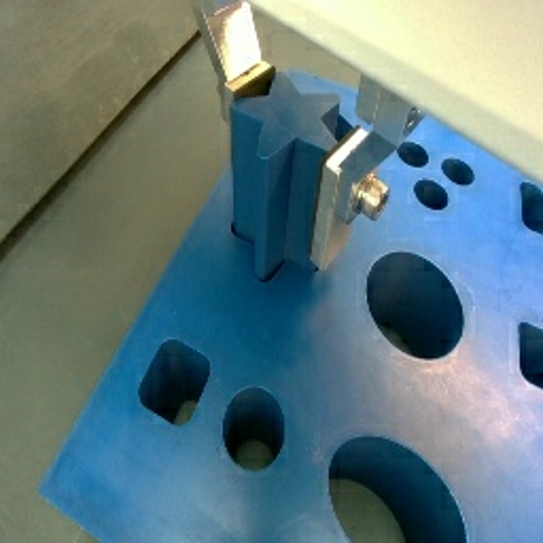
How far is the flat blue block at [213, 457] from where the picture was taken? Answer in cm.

roughly 11.5 cm

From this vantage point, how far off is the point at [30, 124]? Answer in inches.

roughly 9.1 in

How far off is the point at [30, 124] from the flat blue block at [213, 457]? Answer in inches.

roughly 8.8 in

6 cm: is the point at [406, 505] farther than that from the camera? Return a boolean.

true

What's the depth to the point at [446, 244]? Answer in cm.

roughly 16.5 cm

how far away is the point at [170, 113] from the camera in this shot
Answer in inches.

roughly 11.6 in

